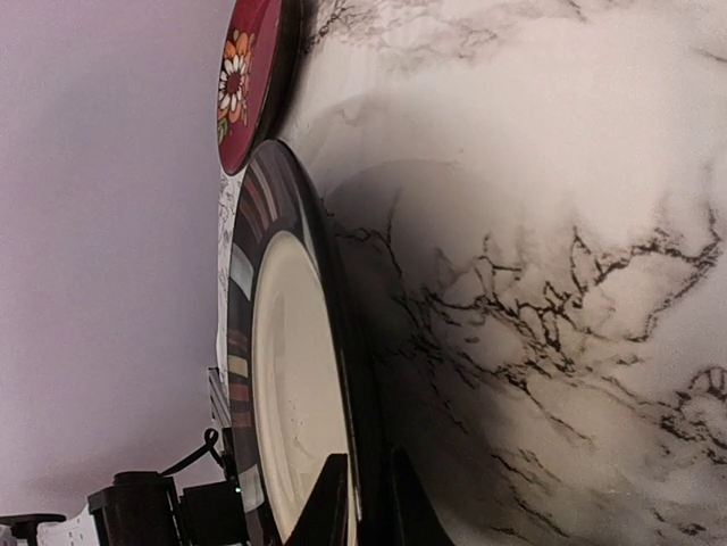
**Question:** Next: the spot at pixel (482, 101) or the spot at pixel (325, 406), which is closer to the camera?
[a] the spot at pixel (482, 101)
[b] the spot at pixel (325, 406)
**Answer:** [a]

**Question:** Roughly how much farther back than the spot at pixel (509, 167) is the spot at pixel (407, 249)?
[a] 4 millimeters
[b] 17 millimeters
[c] 36 millimeters
[d] 8 millimeters
**Answer:** [c]

**Question:** what is distance of the spot at pixel (75, 99) to the camera
[a] 1503 millimeters
[b] 710 millimeters
[c] 335 millimeters
[d] 3185 millimeters
**Answer:** [c]

**Question:** How far does the camera sit from the spot at pixel (368, 82)?
[a] 489 millimeters
[b] 254 millimeters
[c] 941 millimeters
[d] 132 millimeters
**Answer:** [d]

**Question:** If I'm looking through this camera, how far away is the spot at pixel (654, 269)?
[a] 410 millimeters
[b] 210 millimeters
[c] 55 millimeters
[d] 107 millimeters
**Answer:** [c]

**Question:** The spot at pixel (407, 249) from the spot at pixel (482, 101), distance?
[a] 50 millimeters
[b] 20 millimeters
[c] 78 millimeters
[d] 31 millimeters
**Answer:** [a]

**Question:** Not the pixel distance, the real one: how far is the spot at pixel (325, 406) from the spot at pixel (654, 269)?
[a] 78 millimeters
[b] 131 millimeters
**Answer:** [b]

**Question:** Not the pixel distance, the real one: how far is the spot at pixel (509, 167) from the spot at pixel (75, 99)?
[a] 198 millimeters
[b] 303 millimeters
[c] 463 millimeters
[d] 707 millimeters
**Answer:** [c]

